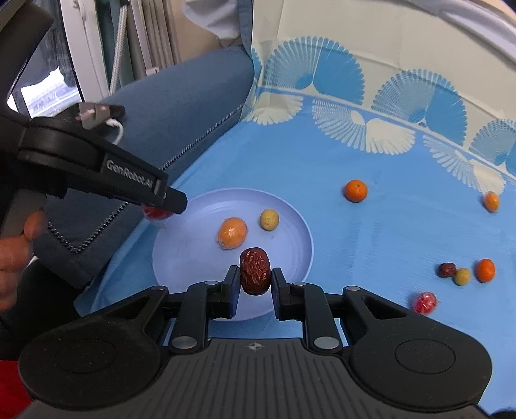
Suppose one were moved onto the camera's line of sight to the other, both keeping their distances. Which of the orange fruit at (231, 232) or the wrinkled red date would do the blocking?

The wrinkled red date.

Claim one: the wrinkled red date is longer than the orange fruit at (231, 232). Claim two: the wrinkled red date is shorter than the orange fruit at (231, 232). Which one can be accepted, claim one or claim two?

Claim two.

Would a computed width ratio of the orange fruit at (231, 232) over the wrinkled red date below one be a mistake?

Yes.

